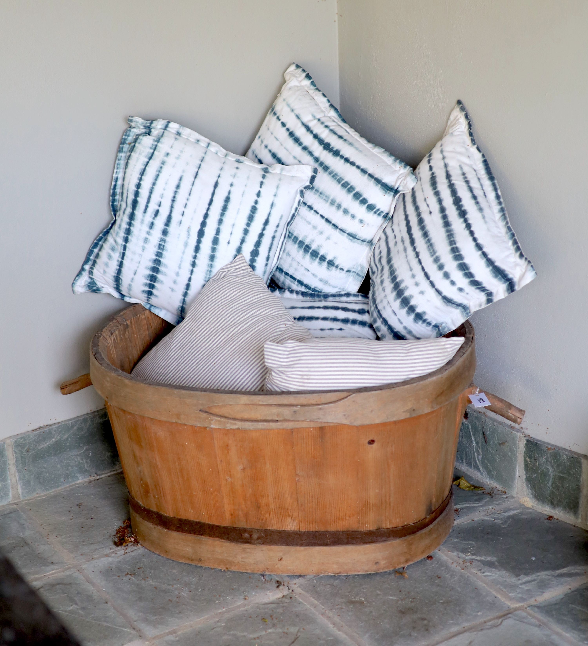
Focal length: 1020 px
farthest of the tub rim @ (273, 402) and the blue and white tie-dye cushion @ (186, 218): the blue and white tie-dye cushion
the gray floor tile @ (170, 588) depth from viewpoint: 7.0ft
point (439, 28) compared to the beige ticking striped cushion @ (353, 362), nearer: the beige ticking striped cushion @ (353, 362)
